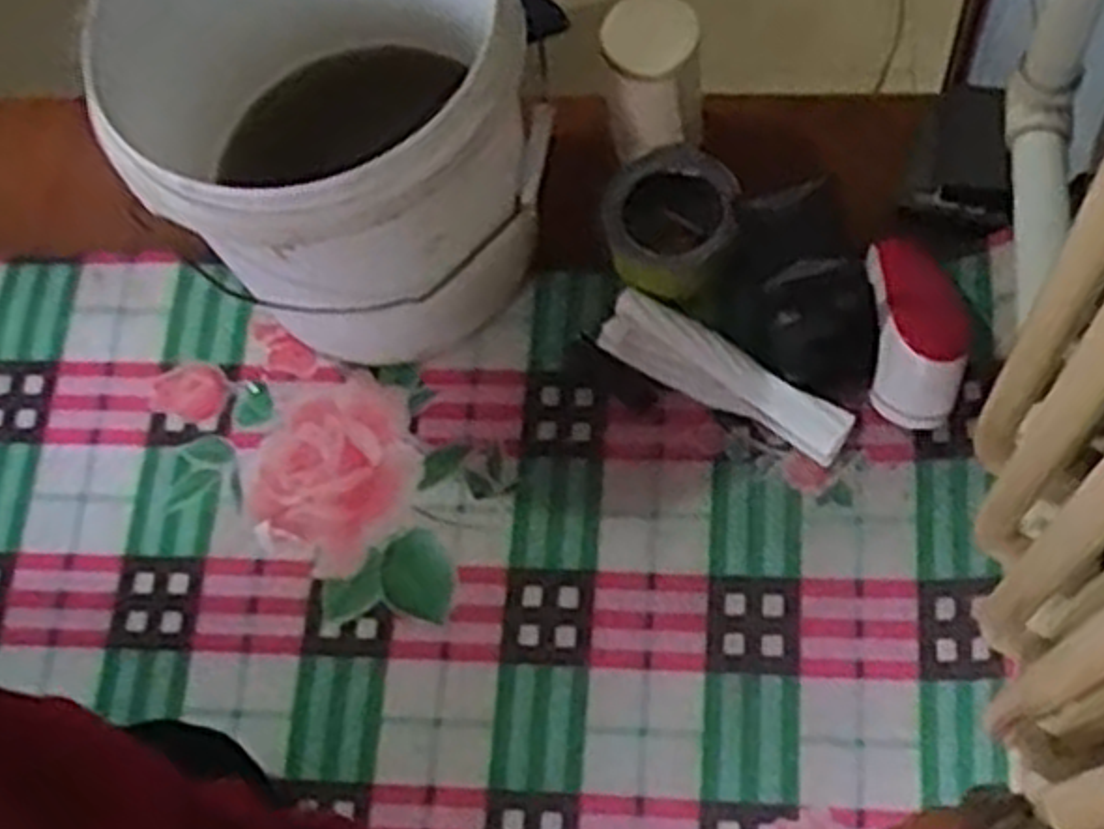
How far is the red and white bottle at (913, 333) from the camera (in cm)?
88.3
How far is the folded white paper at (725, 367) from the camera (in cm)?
93.8
